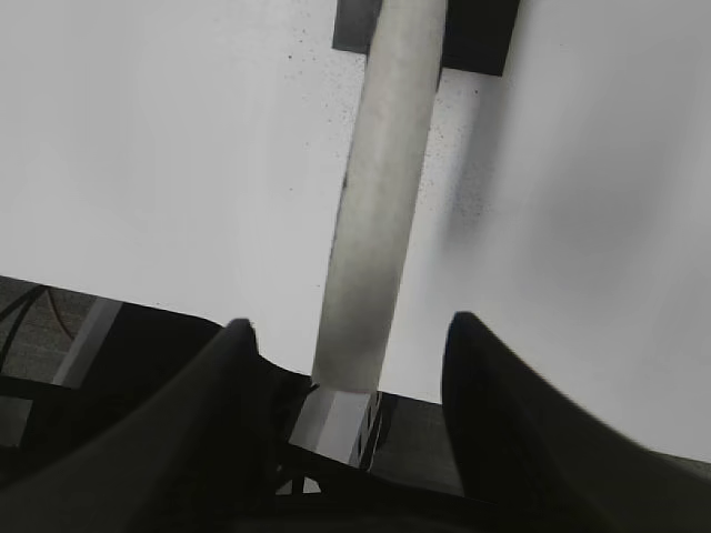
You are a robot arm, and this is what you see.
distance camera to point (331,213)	28.7 cm
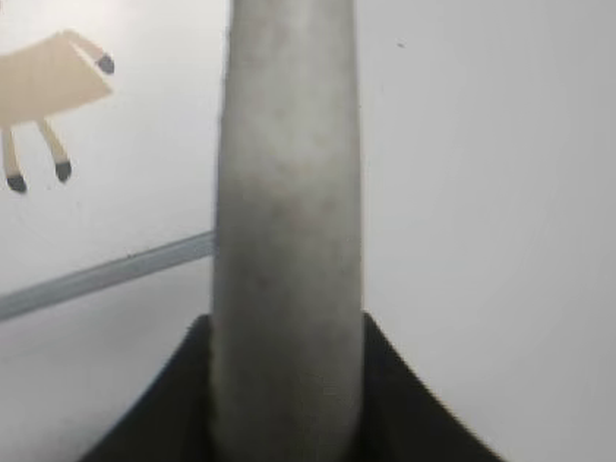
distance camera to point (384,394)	9.2 cm
